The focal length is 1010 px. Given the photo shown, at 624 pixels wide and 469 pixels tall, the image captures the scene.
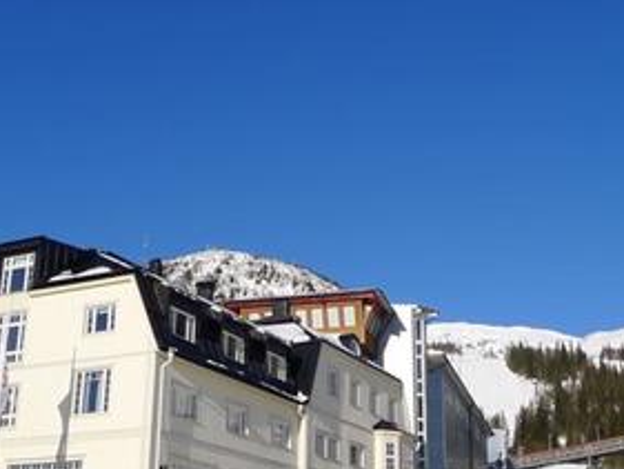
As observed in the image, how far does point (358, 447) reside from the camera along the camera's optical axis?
52.9 meters

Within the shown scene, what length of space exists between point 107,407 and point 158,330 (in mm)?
3531

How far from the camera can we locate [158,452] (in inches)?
1457

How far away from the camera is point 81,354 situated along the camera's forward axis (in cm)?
4037

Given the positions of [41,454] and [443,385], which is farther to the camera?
[443,385]

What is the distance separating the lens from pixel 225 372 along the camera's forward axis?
137ft

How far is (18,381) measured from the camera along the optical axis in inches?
1634

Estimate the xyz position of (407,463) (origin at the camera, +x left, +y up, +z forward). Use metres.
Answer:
(-5.34, -12.83, 55.76)

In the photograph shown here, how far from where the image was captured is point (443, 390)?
2714 inches

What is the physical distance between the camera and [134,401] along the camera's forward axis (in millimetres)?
37988

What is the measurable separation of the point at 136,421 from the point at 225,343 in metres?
7.64

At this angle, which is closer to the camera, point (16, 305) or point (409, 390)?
point (16, 305)

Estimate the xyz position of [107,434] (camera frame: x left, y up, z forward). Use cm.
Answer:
(772, -759, 3817)

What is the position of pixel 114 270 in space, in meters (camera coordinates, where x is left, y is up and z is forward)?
(8.11, -1.49, 41.72)

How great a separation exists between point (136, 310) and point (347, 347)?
22.4 meters

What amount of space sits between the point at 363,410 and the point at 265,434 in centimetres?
1108

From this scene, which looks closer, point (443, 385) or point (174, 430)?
point (174, 430)

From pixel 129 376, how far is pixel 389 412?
2276 centimetres

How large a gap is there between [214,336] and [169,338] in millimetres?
4580

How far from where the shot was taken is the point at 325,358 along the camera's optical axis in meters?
50.7

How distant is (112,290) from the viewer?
40647mm
